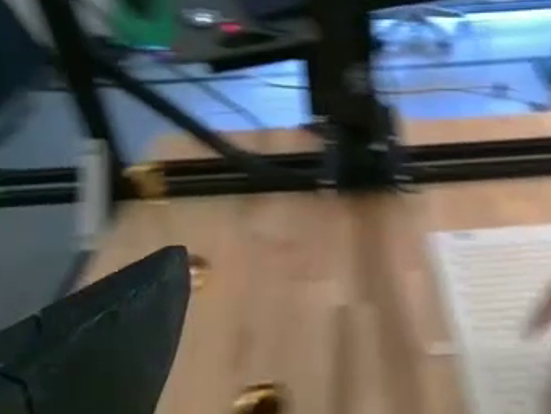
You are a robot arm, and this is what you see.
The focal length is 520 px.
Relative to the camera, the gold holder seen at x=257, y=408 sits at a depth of 29 centimetres.
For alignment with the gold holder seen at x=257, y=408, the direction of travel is left.
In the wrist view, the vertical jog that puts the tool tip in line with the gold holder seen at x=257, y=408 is 17 centimetres down.
